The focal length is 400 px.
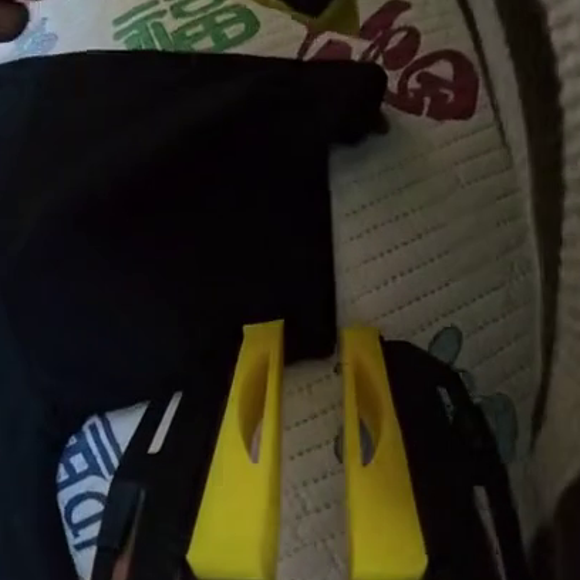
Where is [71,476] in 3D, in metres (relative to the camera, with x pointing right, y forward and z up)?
(-0.127, 0.193, -0.103)

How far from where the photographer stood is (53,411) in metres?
0.198

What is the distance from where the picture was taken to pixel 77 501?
188 mm

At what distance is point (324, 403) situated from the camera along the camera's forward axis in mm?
187

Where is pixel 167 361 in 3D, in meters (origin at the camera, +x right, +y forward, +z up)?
(-0.062, 0.193, -0.035)

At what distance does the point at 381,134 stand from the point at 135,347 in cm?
17.4

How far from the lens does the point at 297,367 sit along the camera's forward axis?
0.195 m

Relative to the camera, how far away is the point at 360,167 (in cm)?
21.2

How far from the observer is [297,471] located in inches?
6.89

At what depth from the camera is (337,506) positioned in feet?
0.565

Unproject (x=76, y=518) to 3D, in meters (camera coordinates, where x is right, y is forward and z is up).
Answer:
(-0.125, 0.186, -0.126)

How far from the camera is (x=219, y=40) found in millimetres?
244

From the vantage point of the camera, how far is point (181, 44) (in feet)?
0.812

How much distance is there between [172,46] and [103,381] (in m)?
0.225
